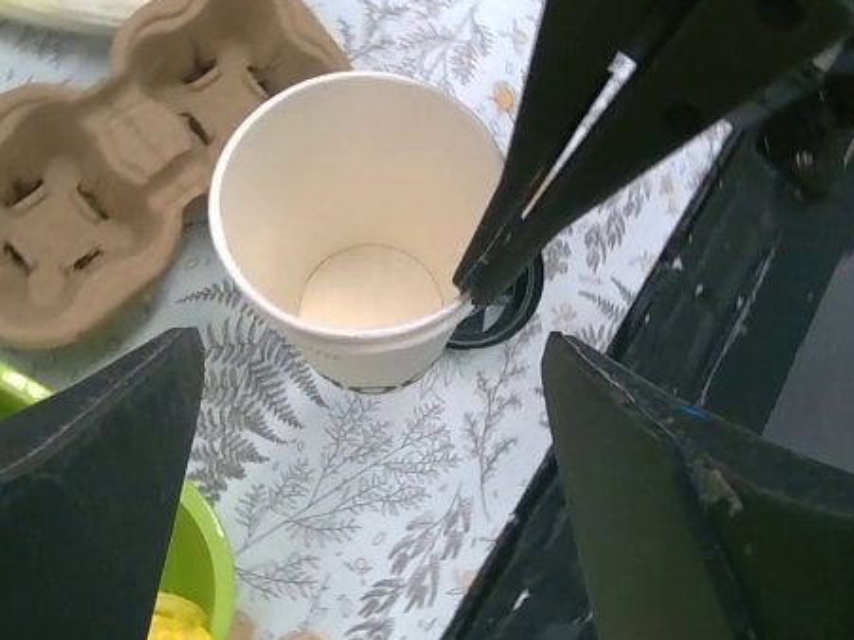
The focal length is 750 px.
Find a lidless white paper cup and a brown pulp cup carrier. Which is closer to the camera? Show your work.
Lidless white paper cup: pixel (349, 192), depth ≈ 25.8 cm
Brown pulp cup carrier: pixel (42, 207), depth ≈ 36.1 cm
Comparison: 25.8 < 36.1
Answer: lidless white paper cup
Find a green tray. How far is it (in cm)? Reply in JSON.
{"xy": [197, 574], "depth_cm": 31.8}
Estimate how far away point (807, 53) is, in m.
0.119
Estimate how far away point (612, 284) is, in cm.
49.3
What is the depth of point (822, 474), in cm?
8.0
